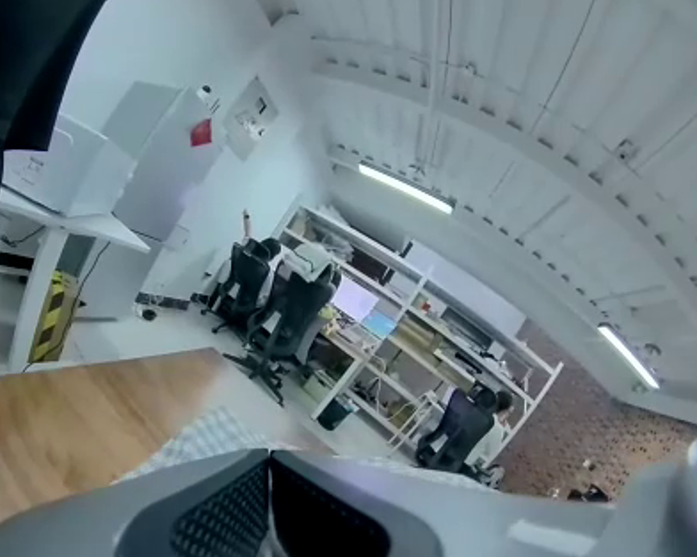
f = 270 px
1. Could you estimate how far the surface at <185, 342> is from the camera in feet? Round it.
6 ft
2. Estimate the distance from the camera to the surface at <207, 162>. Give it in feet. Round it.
5 ft
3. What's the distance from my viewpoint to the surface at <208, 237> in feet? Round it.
8 ft
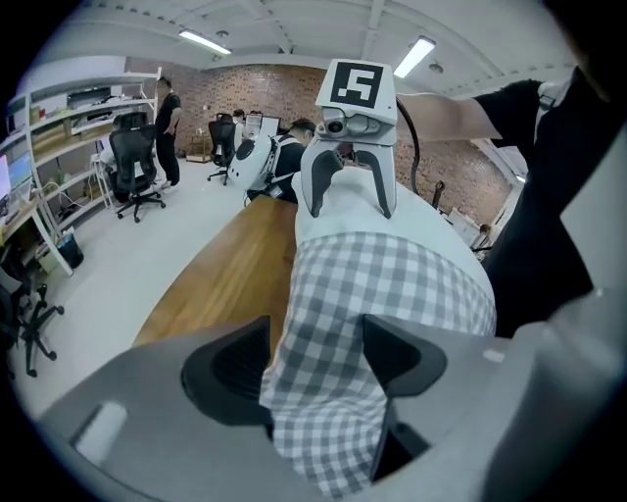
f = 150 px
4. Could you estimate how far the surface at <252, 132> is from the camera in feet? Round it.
8 ft
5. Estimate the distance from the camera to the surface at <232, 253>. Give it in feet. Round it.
1 ft
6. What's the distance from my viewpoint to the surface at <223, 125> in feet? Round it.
5 ft
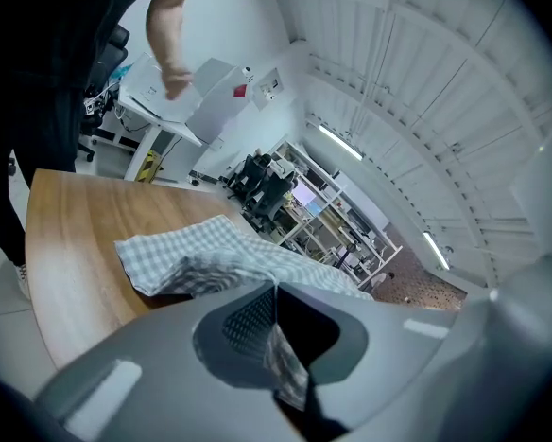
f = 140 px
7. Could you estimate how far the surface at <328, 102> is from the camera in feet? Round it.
8 ft
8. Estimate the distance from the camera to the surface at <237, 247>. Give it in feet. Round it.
1 ft
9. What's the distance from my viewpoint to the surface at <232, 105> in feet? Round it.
4 ft
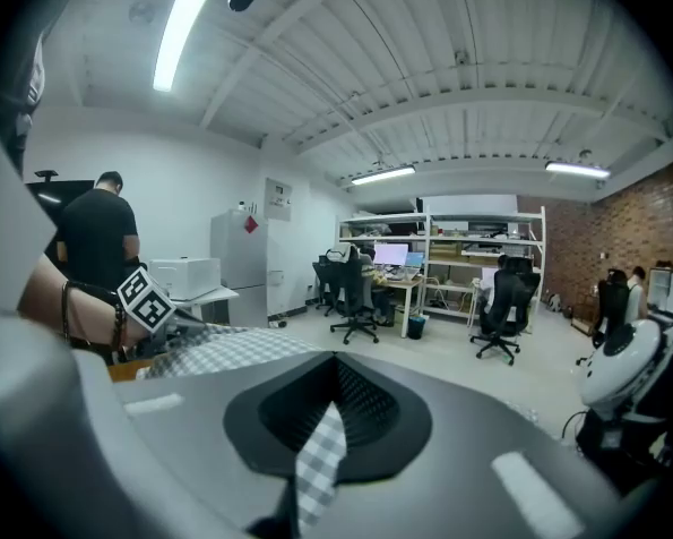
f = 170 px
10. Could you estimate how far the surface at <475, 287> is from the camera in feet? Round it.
7 ft
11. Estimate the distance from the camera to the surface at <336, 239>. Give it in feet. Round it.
13 ft
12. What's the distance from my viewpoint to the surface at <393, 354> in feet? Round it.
6 ft
